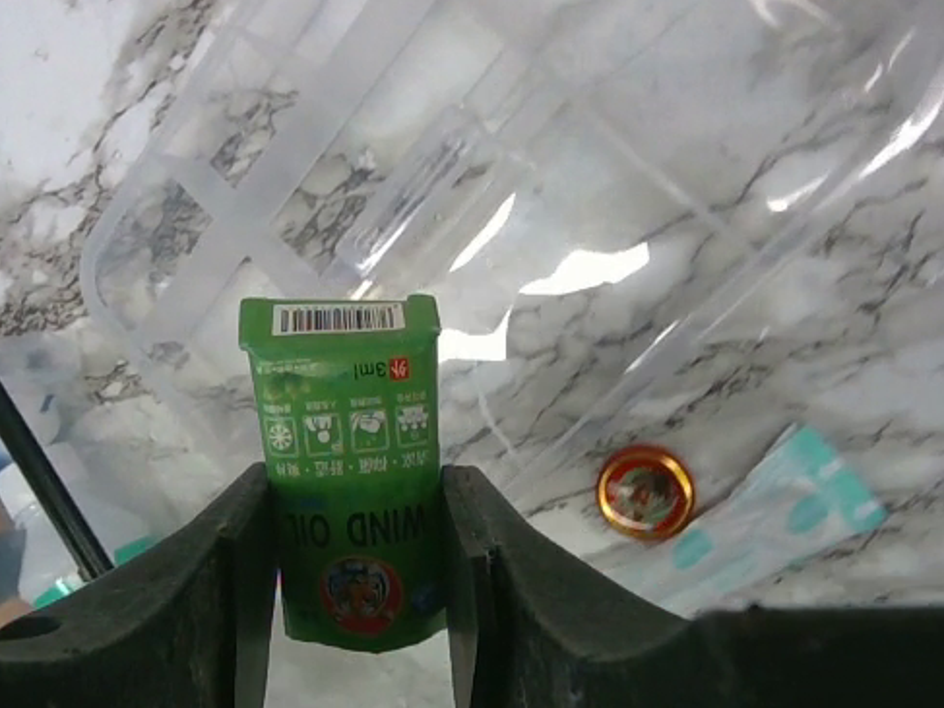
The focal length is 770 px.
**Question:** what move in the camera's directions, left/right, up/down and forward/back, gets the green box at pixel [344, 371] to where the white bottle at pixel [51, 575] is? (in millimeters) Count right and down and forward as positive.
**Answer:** -103, 63, 120

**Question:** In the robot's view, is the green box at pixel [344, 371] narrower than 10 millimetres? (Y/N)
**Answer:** N.

